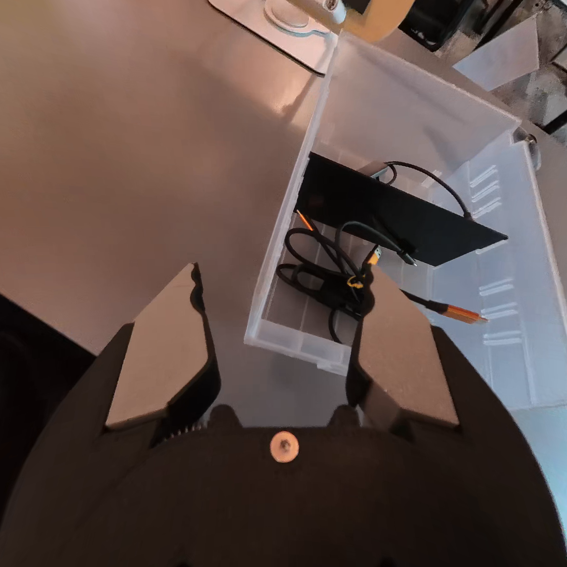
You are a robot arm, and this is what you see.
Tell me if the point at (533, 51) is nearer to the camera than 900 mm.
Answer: no
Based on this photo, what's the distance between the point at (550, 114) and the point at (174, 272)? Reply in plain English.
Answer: About 3937 mm apart.
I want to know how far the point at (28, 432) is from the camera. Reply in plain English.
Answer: Maybe 245 mm.
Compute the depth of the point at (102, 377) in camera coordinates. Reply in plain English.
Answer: Approximately 68 mm.
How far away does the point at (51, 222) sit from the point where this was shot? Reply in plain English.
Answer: It's 201 mm away.
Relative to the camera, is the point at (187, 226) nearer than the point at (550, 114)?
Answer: yes
